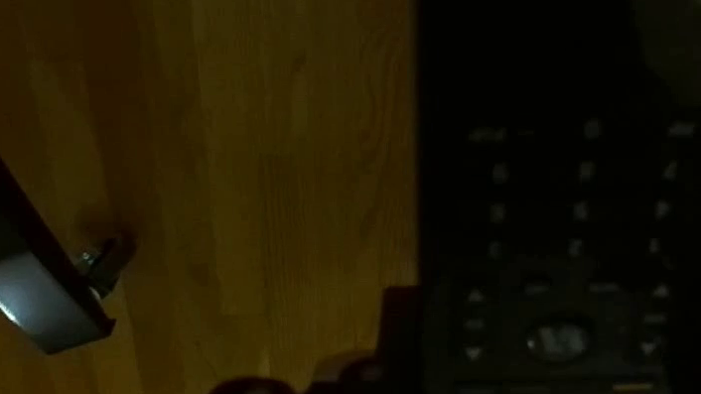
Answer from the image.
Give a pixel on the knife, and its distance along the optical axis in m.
not in this picture
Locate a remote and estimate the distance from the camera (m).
<587, 71>, 0.120 m
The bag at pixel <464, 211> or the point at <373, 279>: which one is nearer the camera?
bag not found
